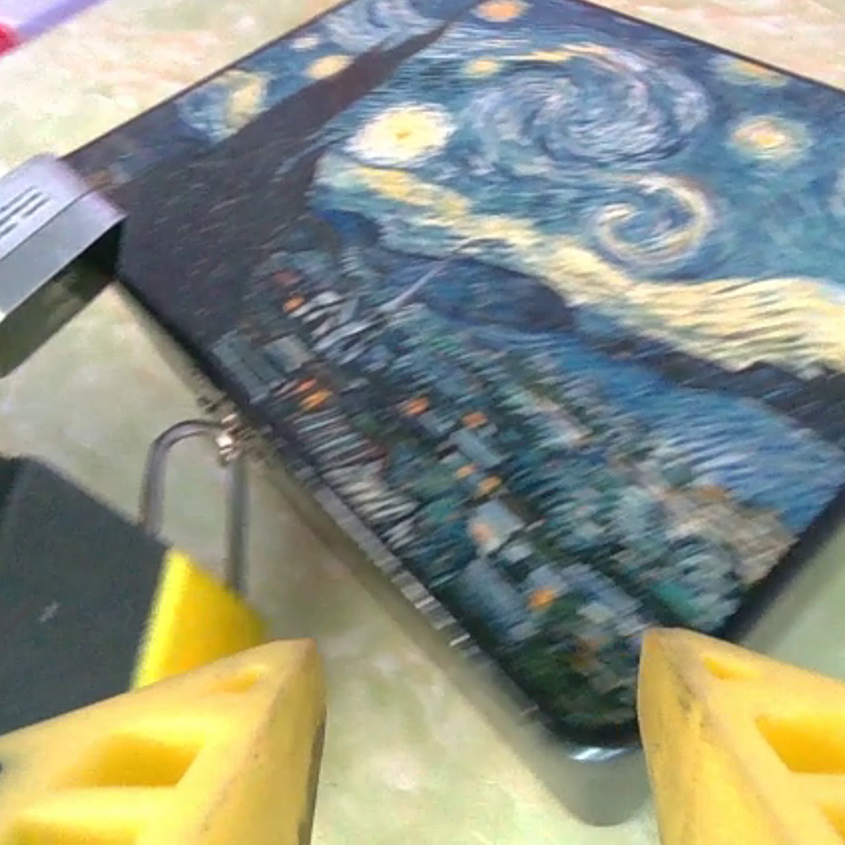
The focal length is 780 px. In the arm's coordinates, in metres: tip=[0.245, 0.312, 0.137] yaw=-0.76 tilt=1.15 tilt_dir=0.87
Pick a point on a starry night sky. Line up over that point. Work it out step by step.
Starry night sky: at (620, 287)
Going straight down, the gripper lands at: (520, 762)
Error right in the picture ≈ 0.029 m
Error up in the picture ≈ 0.098 m
Picture right, in the arm's axes = (cos(yaw), sin(yaw)) = (cos(-0.76), sin(-0.76)) = (0.725, -0.689)
Picture up, in the arm's axes = (-sin(yaw), cos(yaw)) = (0.689, 0.725)
Move = error right * picture right + error up * picture up = 0.029 * (0.725, -0.689) + 0.098 * (0.689, 0.725) = (0.089, 0.051) m
Target = tip + move = (0.245, 0.312) + (0.089, 0.051) = (0.334, 0.363) m
Distance to move = sqrt(0.089^2 + 0.051^2) = 0.103 m
Lined up already (within 0.02 m)? 0.103 >= 0.02, so no
